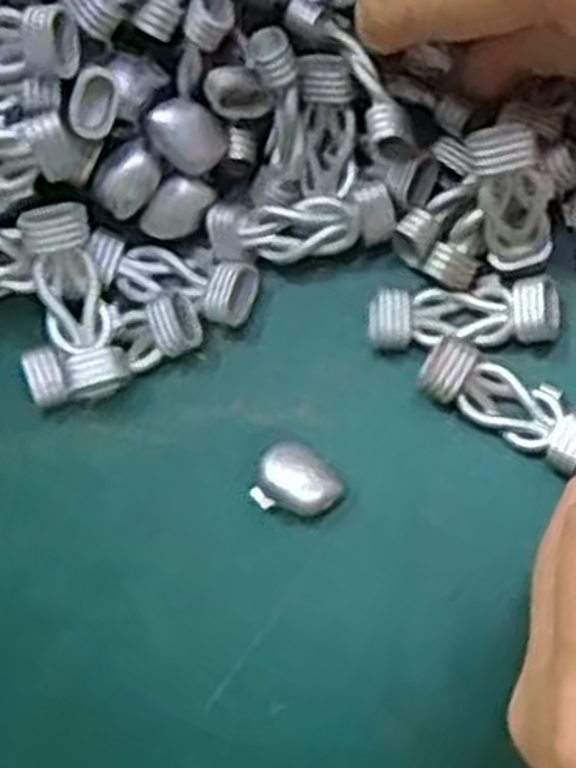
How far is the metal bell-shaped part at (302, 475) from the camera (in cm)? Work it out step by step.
Endpoints: (249, 489), (345, 489)
Real span ≈ 2.3 cm
Apparent span = 345 - 249 = 96 px
Focal length ≈ 1170 px
Depth = focal length · real span / apparent span = 1170 · 2.3 / 96 = 28.0 cm
